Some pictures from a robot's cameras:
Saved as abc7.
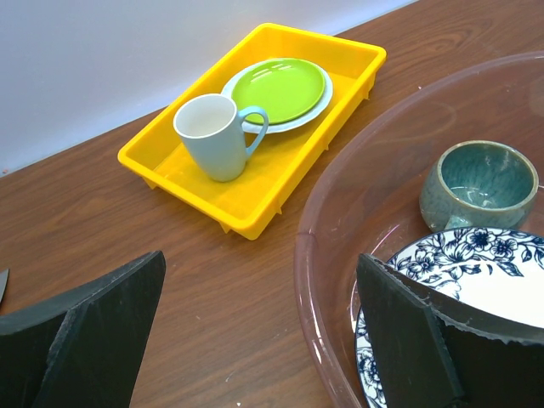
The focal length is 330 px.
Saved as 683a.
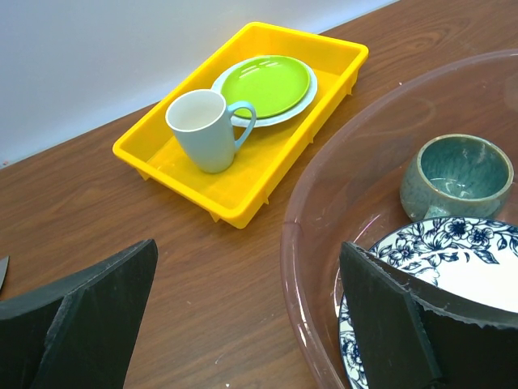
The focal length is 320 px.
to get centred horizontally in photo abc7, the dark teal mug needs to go left.
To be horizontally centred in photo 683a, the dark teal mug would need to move left.
